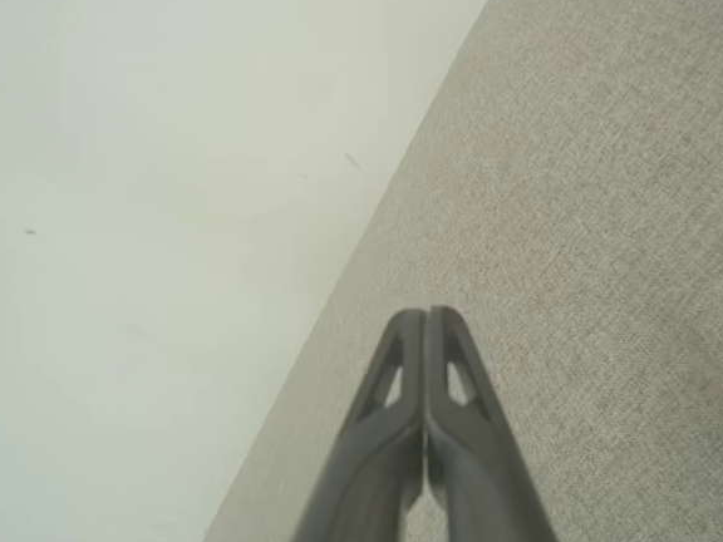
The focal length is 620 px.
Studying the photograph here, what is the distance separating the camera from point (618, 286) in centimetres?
19.0

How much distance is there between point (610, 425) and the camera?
17.4cm

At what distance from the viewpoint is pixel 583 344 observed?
197 mm

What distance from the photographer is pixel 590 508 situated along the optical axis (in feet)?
0.561

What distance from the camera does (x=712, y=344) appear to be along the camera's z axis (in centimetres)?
15.3

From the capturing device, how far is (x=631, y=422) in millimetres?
168

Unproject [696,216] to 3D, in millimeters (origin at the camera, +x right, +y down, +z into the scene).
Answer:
(98, -17, 171)

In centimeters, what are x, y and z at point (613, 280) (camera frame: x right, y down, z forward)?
(8.2, 0.3, 19.3)

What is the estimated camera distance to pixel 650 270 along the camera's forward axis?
18.1cm

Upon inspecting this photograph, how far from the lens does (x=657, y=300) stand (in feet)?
0.572

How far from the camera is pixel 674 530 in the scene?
0.144 metres
